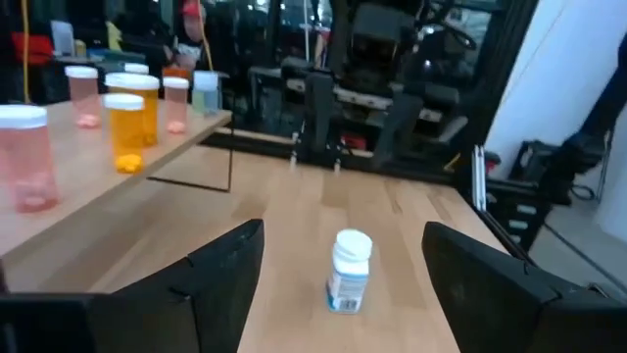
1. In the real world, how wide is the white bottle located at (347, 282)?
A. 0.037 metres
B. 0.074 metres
A
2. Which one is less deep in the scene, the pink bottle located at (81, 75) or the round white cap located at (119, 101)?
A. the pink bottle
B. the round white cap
B
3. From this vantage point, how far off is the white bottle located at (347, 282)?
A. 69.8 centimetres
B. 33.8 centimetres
B
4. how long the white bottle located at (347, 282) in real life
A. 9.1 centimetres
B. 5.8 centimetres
A
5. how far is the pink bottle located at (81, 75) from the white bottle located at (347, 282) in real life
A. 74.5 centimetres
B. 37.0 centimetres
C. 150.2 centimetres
B
